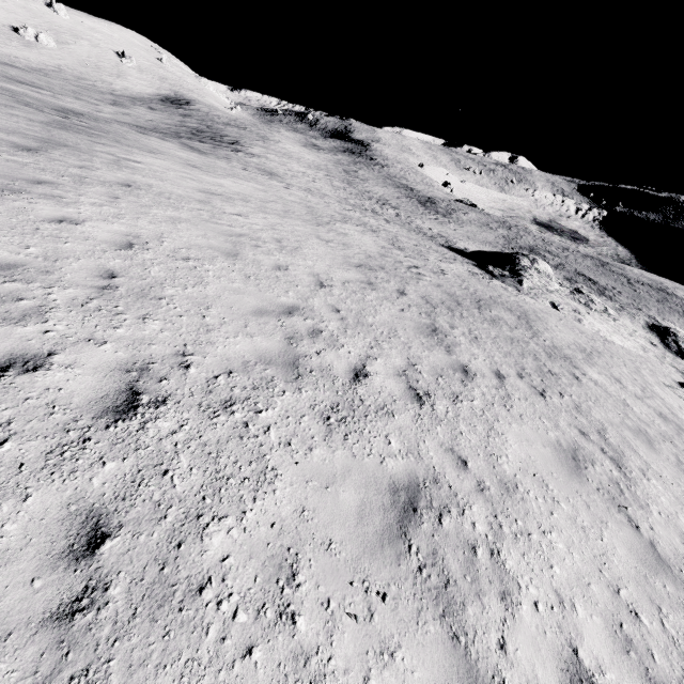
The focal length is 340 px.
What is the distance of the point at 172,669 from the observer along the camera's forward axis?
2.04 m

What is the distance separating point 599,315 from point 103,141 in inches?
1268

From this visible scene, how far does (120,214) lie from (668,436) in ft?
49.0

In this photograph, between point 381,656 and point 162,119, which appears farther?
point 162,119

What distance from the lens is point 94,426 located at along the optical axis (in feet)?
10.2

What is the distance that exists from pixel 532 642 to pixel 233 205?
42.2 feet

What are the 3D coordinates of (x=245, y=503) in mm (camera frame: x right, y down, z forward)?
(-864, 1446, 3055)

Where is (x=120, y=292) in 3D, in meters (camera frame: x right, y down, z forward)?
(-3.23, -0.72, 4.98)

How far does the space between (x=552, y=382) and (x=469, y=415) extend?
4.71 metres

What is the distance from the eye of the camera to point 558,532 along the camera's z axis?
14.3ft

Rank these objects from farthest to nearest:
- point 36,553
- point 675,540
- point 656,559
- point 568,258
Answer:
1. point 568,258
2. point 675,540
3. point 656,559
4. point 36,553

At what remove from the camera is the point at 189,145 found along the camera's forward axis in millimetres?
25875

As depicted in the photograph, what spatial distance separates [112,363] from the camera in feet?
12.5

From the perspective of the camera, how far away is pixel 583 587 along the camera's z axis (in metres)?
3.82

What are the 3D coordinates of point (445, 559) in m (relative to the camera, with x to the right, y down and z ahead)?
(1.02, 2.15, 3.38)

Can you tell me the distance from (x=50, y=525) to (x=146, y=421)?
1.11m

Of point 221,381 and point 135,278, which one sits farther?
point 135,278

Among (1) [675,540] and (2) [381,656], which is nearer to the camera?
(2) [381,656]

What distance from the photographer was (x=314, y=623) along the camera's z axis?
2.51 metres

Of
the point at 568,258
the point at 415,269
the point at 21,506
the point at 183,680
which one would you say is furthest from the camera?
the point at 568,258

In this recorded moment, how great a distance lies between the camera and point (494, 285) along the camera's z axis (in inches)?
811

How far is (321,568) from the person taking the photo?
2.84m

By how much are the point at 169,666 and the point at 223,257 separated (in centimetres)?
701
